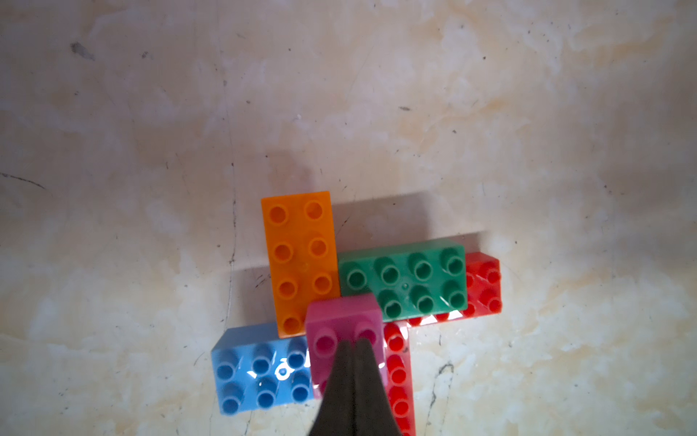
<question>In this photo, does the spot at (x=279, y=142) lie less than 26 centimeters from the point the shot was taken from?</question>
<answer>Yes.</answer>
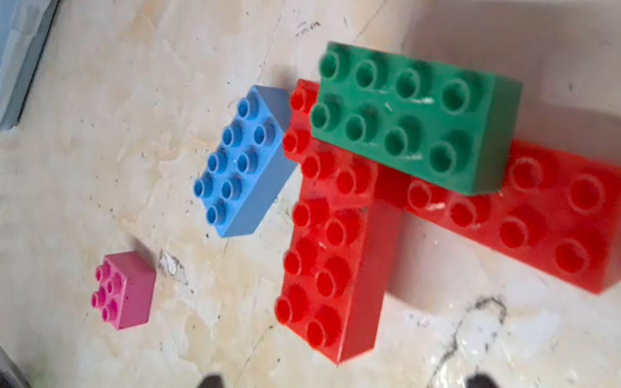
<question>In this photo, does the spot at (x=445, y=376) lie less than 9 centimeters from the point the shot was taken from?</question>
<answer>No.</answer>
